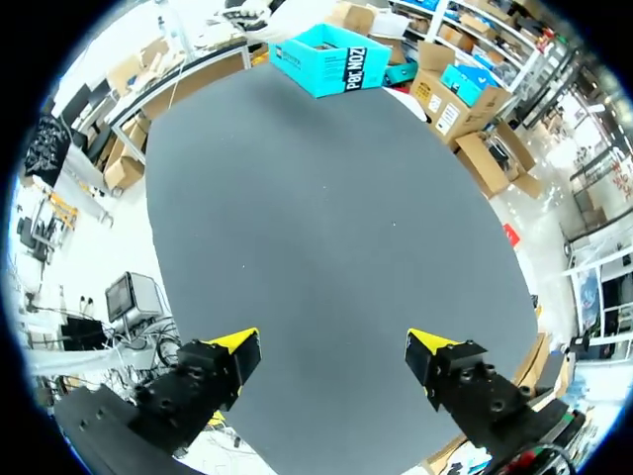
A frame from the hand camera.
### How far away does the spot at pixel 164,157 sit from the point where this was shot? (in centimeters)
35.3 cm

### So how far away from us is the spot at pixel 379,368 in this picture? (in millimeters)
281 mm

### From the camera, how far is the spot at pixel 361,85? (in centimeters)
43.2 cm

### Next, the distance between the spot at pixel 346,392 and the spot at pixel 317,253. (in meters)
0.224 m

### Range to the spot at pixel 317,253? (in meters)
0.320 m

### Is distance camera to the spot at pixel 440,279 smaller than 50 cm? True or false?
True

